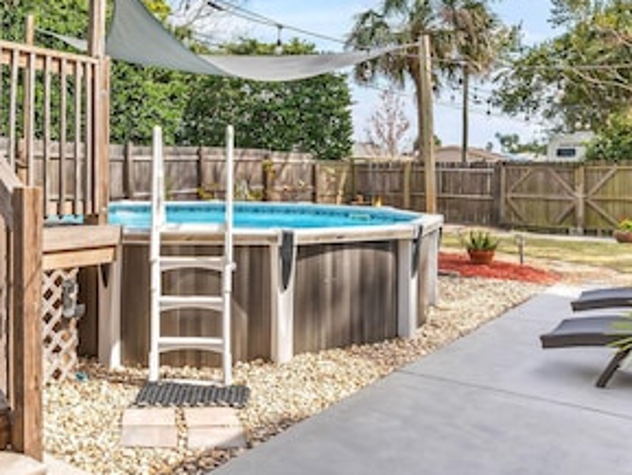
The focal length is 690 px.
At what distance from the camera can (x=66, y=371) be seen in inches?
171

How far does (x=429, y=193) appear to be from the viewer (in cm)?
919

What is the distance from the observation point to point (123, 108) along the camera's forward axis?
37.7 ft

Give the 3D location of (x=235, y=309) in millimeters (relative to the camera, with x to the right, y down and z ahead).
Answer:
(-586, 500, 4905)

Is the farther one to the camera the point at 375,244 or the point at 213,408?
the point at 375,244

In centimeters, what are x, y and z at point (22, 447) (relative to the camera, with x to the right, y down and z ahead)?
(-117, 84, 268)

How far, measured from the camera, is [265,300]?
16.3 ft

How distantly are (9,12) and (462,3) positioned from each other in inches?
544

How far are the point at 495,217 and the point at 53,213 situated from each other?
13970mm

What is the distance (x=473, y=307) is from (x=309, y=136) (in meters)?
9.15

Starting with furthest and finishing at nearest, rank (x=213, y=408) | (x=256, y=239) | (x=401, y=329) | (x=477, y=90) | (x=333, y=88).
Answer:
(x=477, y=90) > (x=333, y=88) > (x=401, y=329) > (x=256, y=239) > (x=213, y=408)

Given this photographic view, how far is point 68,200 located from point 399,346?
113 inches

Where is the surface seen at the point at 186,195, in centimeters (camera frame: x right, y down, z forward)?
(-242, -77, 1264)

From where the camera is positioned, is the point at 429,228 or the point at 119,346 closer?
the point at 119,346

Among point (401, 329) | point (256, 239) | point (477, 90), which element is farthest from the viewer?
point (477, 90)

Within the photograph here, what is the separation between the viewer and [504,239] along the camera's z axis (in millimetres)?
13838

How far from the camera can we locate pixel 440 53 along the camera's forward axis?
1998 centimetres

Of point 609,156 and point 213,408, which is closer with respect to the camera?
point 213,408

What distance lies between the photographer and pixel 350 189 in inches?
653

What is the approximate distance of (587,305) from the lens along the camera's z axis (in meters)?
5.98

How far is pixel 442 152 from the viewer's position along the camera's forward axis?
3761 centimetres

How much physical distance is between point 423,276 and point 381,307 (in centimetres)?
96

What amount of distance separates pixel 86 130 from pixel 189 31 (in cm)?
1363
